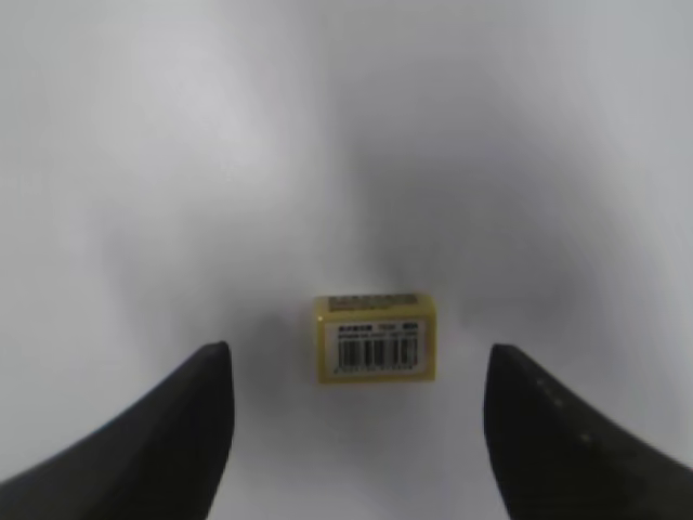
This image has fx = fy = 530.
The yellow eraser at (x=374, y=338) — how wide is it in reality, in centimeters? around 3.1 centimeters
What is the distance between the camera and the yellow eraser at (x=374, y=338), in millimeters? around 139 millimeters
